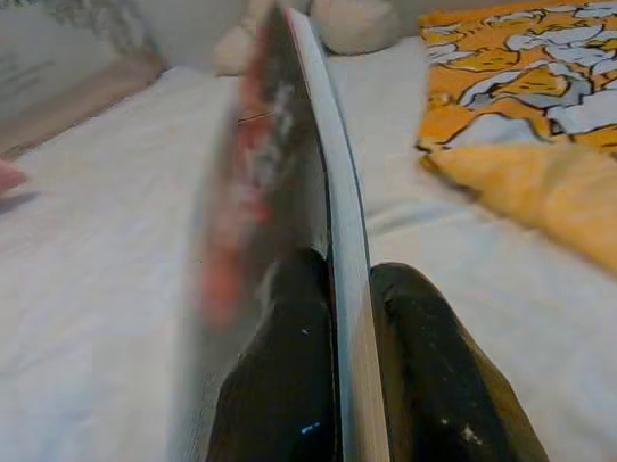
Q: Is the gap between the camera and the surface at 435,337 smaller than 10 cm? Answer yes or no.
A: yes
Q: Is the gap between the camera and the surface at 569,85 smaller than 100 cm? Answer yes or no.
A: yes
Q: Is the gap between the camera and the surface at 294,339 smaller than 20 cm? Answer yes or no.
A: yes
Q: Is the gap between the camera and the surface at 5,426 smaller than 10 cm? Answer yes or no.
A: no
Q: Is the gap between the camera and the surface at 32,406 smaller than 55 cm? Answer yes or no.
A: yes
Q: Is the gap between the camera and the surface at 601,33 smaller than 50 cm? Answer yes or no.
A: no
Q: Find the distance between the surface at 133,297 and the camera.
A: 39 cm
